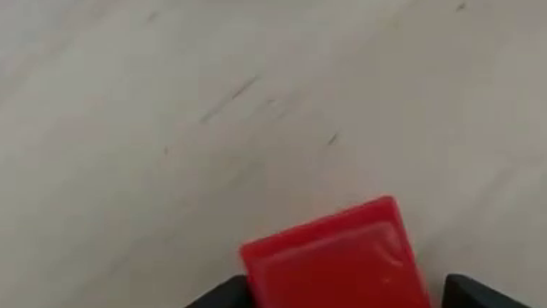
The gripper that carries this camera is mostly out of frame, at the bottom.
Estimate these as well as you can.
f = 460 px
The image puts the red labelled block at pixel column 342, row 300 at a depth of 9.1 cm.
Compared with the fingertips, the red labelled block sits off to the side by 0.4 cm left.
